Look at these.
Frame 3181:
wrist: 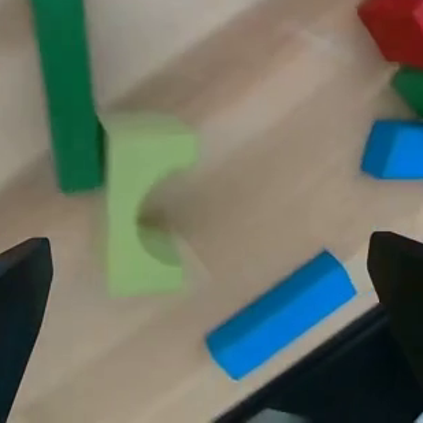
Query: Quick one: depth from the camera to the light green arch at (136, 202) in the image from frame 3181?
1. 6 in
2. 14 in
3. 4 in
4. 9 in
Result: 1
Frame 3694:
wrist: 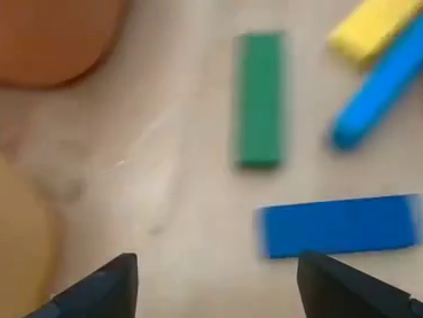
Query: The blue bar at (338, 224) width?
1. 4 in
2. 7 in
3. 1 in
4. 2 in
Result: 3
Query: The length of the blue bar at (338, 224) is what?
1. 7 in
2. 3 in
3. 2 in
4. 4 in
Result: 2
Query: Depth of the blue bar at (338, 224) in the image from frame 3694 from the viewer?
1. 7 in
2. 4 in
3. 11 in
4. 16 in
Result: 1
